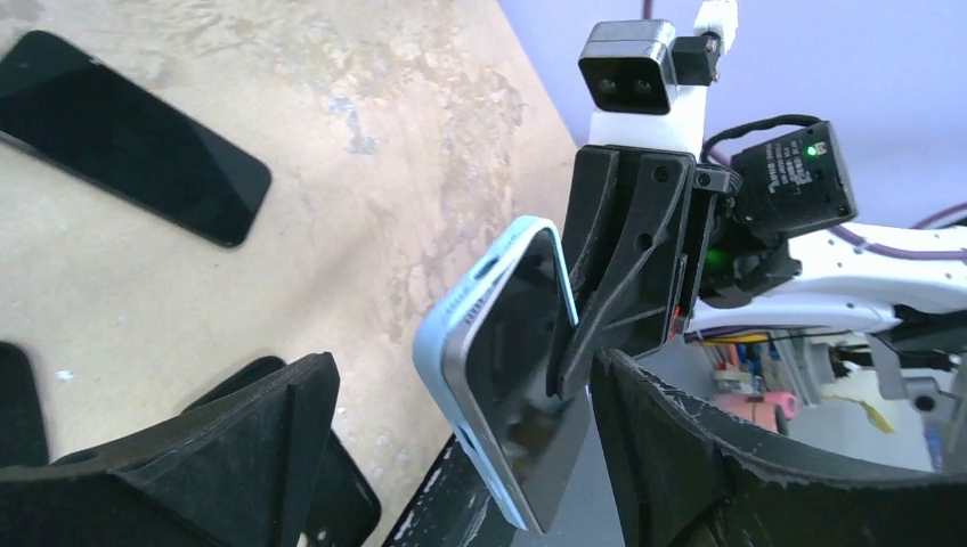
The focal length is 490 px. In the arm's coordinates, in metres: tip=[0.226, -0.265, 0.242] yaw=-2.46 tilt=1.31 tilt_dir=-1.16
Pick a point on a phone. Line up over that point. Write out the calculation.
Phone: pixel (82, 119)
Where the gripper would land: (465, 360)
Error right in the image: about -0.100 m
Error up in the image: about 0.156 m
Image right, in the arm's axes = (cos(yaw), sin(yaw)) = (cos(-2.46), sin(-2.46)) = (-0.777, -0.630)
Image up, in the arm's axes = (-sin(yaw), cos(yaw)) = (0.630, -0.777)
Move = error right * image right + error up * image up = -0.100 * (-0.777, -0.630) + 0.156 * (0.630, -0.777) = (0.176, -0.058) m
New position = tip + move = (0.226, -0.265) + (0.176, -0.058) = (0.402, -0.323) m
Length of the move = sqrt(0.176^2 + (-0.058)^2) = 0.185 m
Lined up before moving (within 0.02 m)? 0.185 >= 0.02, so no
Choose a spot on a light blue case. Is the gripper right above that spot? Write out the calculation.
Light blue case: pixel (502, 256)
Where the gripper would land: (465, 360)
Error right in the image: about 0.007 m
Error up in the image: about 0.034 m
Image right, in the arm's axes = (cos(yaw), sin(yaw)) = (cos(-2.46), sin(-2.46)) = (-0.777, -0.630)
Image up, in the arm's axes = (-sin(yaw), cos(yaw)) = (0.630, -0.777)
Move = error right * image right + error up * image up = 0.007 * (-0.777, -0.630) + 0.034 * (0.630, -0.777) = (0.016, -0.031) m
New position = tip + move = (0.226, -0.265) + (0.016, -0.031) = (0.242, -0.296) m
Length of the move = sqrt(0.016^2 + (-0.031)^2) = 0.035 m
Lined up (within 0.02 m)? 0.035 >= 0.02, so no
